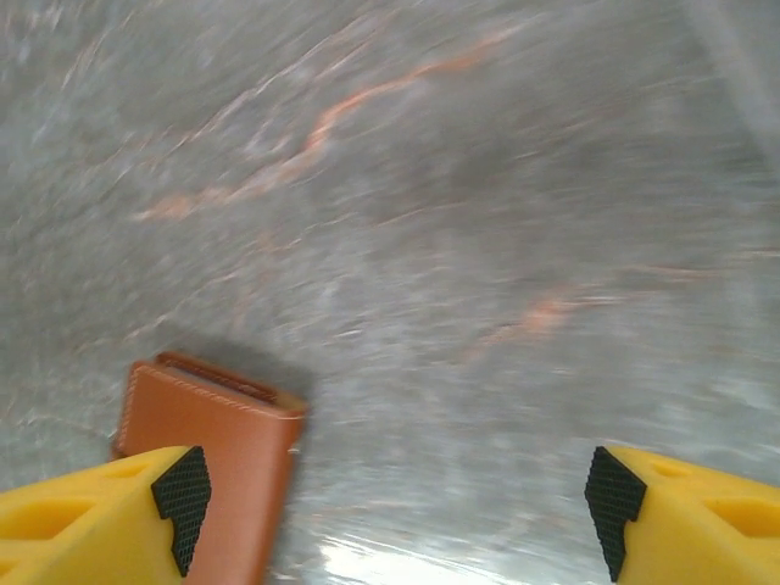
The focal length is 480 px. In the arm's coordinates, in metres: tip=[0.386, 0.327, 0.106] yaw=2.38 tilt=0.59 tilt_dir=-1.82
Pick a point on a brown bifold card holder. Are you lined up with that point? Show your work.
Brown bifold card holder: at (183, 401)
Spot straight below the gripper: (467, 396)
Offset right in the image ≈ -0.107 m
Offset up in the image ≈ -0.005 m
Image right, in the arm's axes = (cos(yaw), sin(yaw)) = (cos(2.38), sin(2.38)) = (-0.724, 0.690)
Image up, in the arm's axes = (-sin(yaw), cos(yaw)) = (-0.690, -0.724)
Move = offset right × image right + offset up × image up = -0.107 × (-0.724, 0.690) + (-0.005) × (-0.690, -0.724) = (0.081, -0.070) m
New position = tip + move = (0.386, 0.327) + (0.081, -0.070) = (0.467, 0.257) m
Distance to move = √(0.081² + (-0.070)²) = 0.107 m
Lined up (within 0.02 m)? 0.107 ≥ 0.02, so no
